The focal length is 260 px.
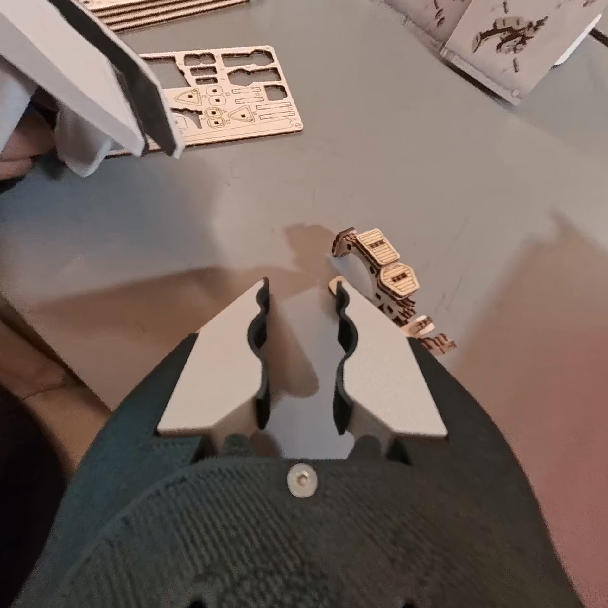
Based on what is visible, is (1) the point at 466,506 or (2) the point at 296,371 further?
(2) the point at 296,371

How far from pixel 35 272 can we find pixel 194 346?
0.439 ft

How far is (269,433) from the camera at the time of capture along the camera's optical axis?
138 millimetres

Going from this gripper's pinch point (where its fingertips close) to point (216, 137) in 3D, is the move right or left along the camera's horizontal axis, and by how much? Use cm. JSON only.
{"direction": "left", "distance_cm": 6.4}

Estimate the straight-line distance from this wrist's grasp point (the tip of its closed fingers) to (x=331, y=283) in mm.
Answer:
23

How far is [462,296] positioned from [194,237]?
7.28 inches

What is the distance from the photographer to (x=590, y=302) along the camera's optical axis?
19.0 centimetres

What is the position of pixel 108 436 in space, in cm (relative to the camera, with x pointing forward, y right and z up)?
(6.1, -4.7, -3.2)

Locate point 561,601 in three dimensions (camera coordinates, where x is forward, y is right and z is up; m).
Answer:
(0.039, 0.040, -0.046)

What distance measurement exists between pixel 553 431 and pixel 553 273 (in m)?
0.113

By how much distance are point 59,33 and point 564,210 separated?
0.319 metres

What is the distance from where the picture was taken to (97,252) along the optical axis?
6.02 inches

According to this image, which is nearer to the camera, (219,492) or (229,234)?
(219,492)

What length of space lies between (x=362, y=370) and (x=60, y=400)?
0.235m

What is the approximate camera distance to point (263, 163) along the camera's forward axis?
18.7 cm

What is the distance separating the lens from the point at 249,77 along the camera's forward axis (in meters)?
0.208

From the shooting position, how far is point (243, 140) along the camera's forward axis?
190mm

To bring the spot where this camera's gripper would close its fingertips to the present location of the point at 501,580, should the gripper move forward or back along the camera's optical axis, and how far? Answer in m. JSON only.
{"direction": "back", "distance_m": 0.114}

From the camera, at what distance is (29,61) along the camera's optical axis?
0.233 feet

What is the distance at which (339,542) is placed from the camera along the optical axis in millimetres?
42

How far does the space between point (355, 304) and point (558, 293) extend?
0.603 feet

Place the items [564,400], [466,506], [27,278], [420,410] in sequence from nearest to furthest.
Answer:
[466,506]
[420,410]
[27,278]
[564,400]

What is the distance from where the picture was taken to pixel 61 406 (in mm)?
188

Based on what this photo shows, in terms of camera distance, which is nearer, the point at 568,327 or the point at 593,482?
the point at 593,482

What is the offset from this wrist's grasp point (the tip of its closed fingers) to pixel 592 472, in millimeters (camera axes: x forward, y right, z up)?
(2, 175, -116)

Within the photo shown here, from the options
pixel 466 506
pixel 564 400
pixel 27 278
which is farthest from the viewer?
pixel 564 400

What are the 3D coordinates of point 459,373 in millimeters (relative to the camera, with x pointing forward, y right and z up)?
(162, 98, -44)
